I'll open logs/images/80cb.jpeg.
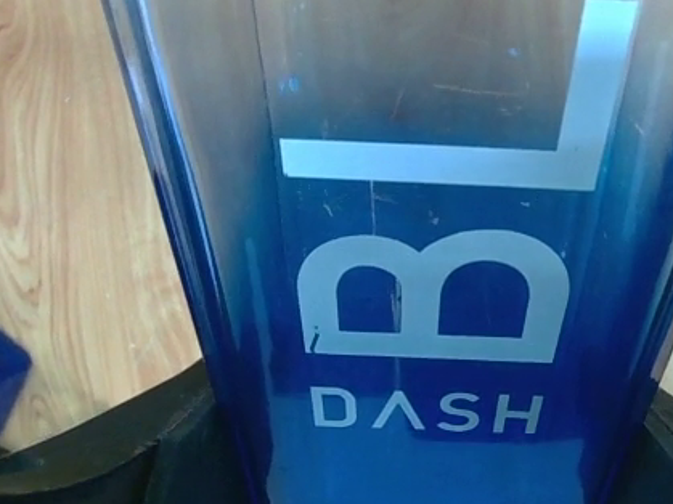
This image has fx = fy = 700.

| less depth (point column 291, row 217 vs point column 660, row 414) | Point column 291, row 217 |
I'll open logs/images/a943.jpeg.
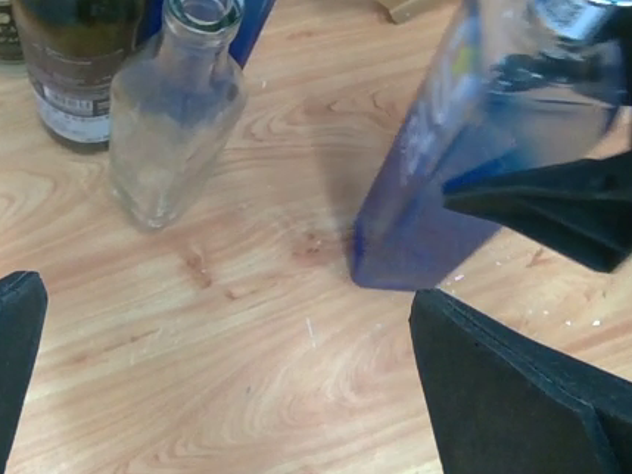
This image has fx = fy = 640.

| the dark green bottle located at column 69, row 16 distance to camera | 27.9 cm |
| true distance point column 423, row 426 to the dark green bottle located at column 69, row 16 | 37.6 cm |
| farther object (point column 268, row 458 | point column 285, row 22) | Point column 285, row 22 |
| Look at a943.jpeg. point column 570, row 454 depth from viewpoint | 8.6 cm |
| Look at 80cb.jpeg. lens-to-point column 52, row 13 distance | 30.9 cm |
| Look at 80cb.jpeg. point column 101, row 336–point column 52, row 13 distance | 14.4 cm |
